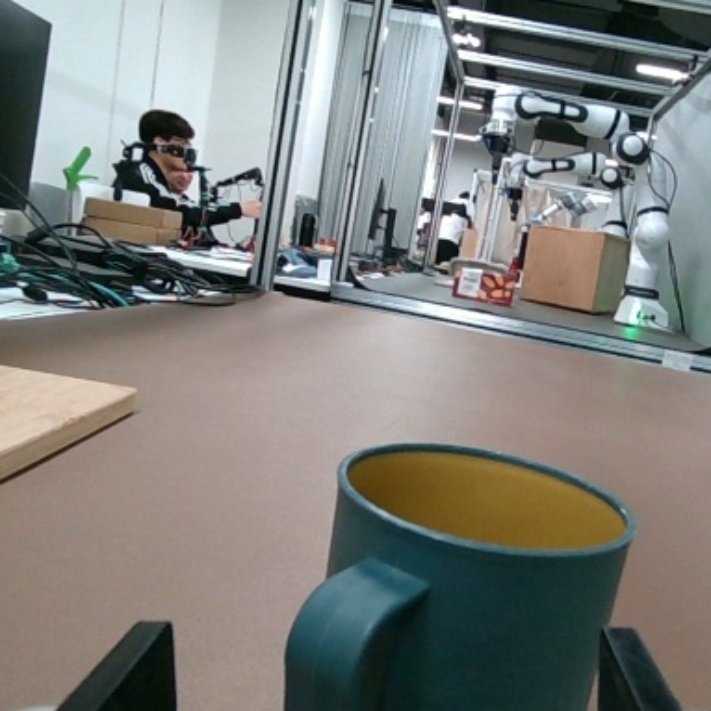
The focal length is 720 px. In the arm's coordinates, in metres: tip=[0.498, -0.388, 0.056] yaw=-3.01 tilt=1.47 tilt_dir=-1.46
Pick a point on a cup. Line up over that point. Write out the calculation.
Cup: pixel (442, 646)
Where the gripper would land: (389, 638)
Offset right in the picture ~ 0.012 m
Offset up in the picture ~ -0.009 m
Picture right, in the arm's axes = (cos(yaw), sin(yaw)) = (cos(-3.01), sin(-3.01)) = (-0.991, -0.131)
Picture up, in the arm's axes = (-sin(yaw), cos(yaw)) = (0.131, -0.991)
Move = offset right * picture right + offset up * picture up = 0.012 * (-0.991, -0.131) + (-0.009) * (0.131, -0.991) = (-0.013, 0.007) m
Target = tip + move = (0.498, -0.388) + (-0.013, 0.007) = (0.485, -0.381) m
Length of the move = sqrt((-0.013)**2 + 0.007**2) = 0.015 m
Lined up before the move (within 0.02 m)? 0.015 < 0.02, so yes
